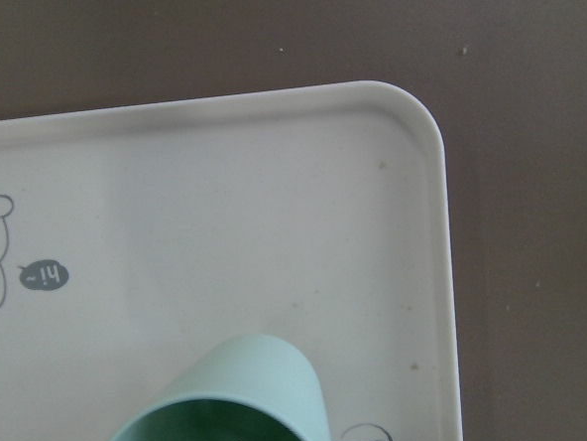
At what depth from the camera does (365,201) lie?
0.705 feet

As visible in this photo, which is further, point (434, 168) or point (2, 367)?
point (2, 367)

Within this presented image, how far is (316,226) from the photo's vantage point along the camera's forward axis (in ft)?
0.717

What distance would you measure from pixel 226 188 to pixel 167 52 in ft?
0.244

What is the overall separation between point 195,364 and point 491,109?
0.582ft

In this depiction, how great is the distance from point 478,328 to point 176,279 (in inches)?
5.76

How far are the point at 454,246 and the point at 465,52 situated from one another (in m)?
0.088

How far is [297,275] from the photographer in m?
0.221

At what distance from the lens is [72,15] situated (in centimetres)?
23.4

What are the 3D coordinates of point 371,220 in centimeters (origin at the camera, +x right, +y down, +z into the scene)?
(3.6, 0.0, 21.5)

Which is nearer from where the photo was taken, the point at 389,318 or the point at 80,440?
the point at 389,318

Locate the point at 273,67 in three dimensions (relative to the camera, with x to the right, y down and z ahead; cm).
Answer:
(-1.0, -7.4, 22.1)

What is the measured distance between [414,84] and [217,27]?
9.9 centimetres

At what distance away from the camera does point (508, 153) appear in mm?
207

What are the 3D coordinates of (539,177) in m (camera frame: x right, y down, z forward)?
(0.110, -0.019, 0.205)

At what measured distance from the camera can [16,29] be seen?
0.239 meters

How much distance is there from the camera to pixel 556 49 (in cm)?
20.3

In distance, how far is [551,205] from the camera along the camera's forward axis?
0.205 m

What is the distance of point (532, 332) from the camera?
208mm

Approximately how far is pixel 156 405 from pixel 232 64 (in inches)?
6.13

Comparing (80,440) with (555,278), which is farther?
(80,440)
